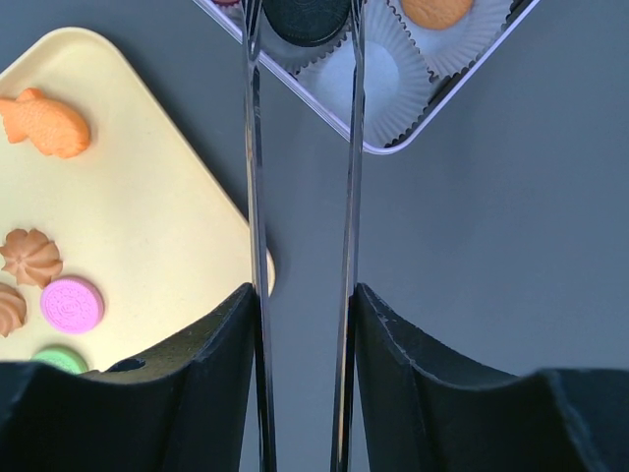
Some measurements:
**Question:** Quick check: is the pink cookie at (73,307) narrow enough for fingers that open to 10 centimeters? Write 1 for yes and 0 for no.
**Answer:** 1

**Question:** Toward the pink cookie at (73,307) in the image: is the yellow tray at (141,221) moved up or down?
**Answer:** down

